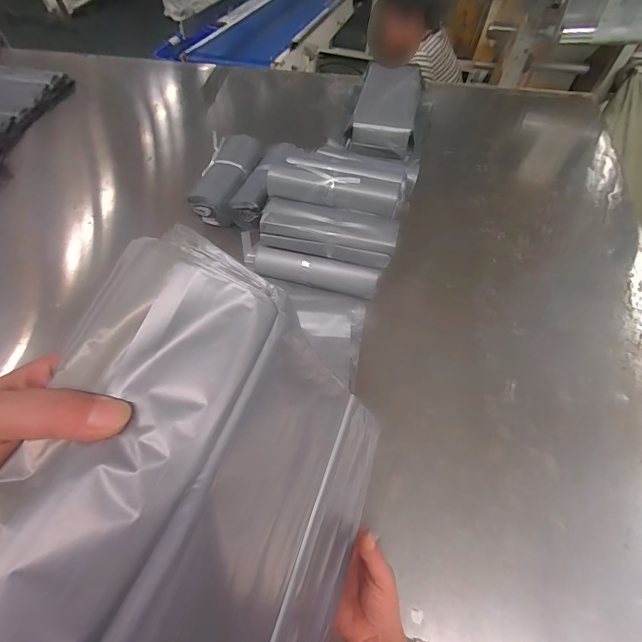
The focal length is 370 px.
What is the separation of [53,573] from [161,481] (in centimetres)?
5.2

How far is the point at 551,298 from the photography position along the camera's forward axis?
2.217ft

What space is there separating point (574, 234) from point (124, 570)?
89.8 cm

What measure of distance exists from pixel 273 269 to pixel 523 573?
1.930 feet

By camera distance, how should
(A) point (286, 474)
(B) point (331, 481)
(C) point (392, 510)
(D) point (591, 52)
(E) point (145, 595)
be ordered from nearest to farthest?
(E) point (145, 595) < (A) point (286, 474) < (B) point (331, 481) < (C) point (392, 510) < (D) point (591, 52)

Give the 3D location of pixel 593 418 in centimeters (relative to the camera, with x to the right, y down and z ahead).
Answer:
(41.3, 14.8, 55.7)

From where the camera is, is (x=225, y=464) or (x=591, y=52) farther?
(x=591, y=52)

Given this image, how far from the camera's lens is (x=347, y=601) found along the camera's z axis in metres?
0.38

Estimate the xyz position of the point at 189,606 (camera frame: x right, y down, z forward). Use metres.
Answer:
(-0.067, 0.145, 0.186)

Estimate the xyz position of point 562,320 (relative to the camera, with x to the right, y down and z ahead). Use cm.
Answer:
(42.6, 0.0, 64.8)

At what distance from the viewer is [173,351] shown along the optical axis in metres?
0.19

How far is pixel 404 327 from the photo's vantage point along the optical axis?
0.66 metres

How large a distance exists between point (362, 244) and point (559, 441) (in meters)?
0.43

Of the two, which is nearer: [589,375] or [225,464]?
[225,464]

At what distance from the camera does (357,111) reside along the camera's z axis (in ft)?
2.75

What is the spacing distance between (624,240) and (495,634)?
72.8 centimetres

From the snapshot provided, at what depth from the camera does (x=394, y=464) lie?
21.08 inches

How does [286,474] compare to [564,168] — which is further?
[564,168]

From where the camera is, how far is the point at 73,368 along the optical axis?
0.18 m

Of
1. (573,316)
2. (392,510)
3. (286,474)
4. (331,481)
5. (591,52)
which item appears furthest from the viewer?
(591,52)

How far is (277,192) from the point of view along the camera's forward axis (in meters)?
0.66

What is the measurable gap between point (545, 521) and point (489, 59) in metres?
2.63

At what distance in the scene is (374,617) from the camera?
1.165 feet
